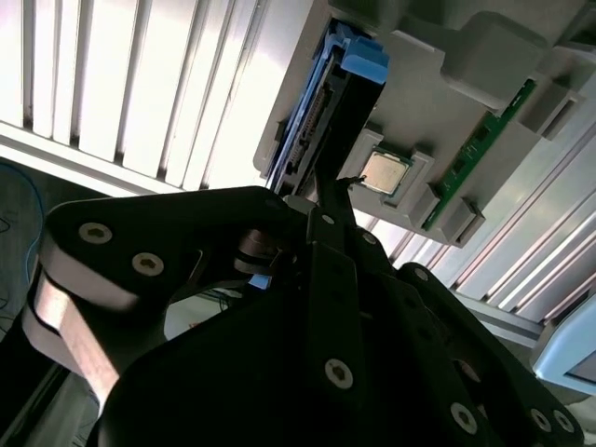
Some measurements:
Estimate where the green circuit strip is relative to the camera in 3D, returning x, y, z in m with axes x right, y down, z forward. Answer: (0.145, -0.072, 0.273)
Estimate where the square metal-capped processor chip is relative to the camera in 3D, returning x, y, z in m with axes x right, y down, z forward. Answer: (0.072, -0.041, 0.302)
